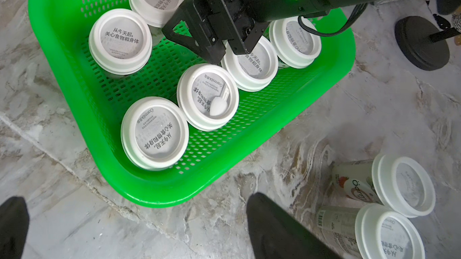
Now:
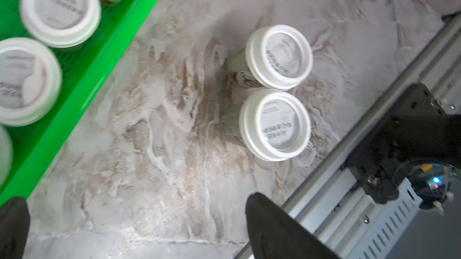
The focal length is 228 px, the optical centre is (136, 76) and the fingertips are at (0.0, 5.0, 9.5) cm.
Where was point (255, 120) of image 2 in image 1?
[376, 229]
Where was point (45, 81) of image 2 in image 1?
[228, 106]
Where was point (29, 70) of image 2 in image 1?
[218, 93]
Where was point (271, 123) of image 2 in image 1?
[386, 239]
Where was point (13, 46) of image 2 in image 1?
[216, 71]
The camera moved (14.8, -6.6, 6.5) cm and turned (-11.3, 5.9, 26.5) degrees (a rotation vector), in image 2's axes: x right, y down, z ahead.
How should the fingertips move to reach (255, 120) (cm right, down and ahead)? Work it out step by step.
Same point in image 1: (376, 229)
Lens distortion: small
Without the rotation = (376, 229) rotated by (11.3, -5.9, -26.5) degrees = (346, 66)
Shift in x = 346 - 255 = 91 px
Pixels from centre = 346 - 136 = 210 px
Depth = (focal length * move right - pixels from centre * move ahead) / shift = (228 * 14.8 - 210 * 6.5) / 91 = (3374.4 - 1365) / 91 = 2009.4 / 91 = 22.1 cm
Right of the camera: about 11.5 cm
Down from the camera: about 3.9 cm
From the fingertips = (right, down, depth) - fingertips = (11.5, 3.9, 22.1) - (0.0, 5.0, 9.5) = (11.5, -1.1, 12.6) cm
Between the fingers? no
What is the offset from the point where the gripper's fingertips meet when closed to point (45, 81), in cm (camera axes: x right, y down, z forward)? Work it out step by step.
Same point in image 1: (228, 106)
Lens distortion: small
Without the rotation = (228, 106) rotated by (11.3, -5.9, -26.5) degrees = (197, 24)
Shift in x = 197 - 45 = 152 px
Pixels from centre = 197 - 136 = 61 px
Depth = (focal length * move right - pixels from centre * move ahead) / shift = (228 * 14.8 - 61 * 6.5) / 152 = (3374.4 - 396.5) / 152 = 2977.9 / 152 = 19.6 cm
Right of the camera: about -7.7 cm
Down from the camera: about 0.3 cm
From the fingertips = (right, down, depth) - fingertips = (-7.7, 0.3, 19.6) - (0.0, 5.0, 9.5) = (-7.7, -4.7, 10.1) cm
Between the fingers? no
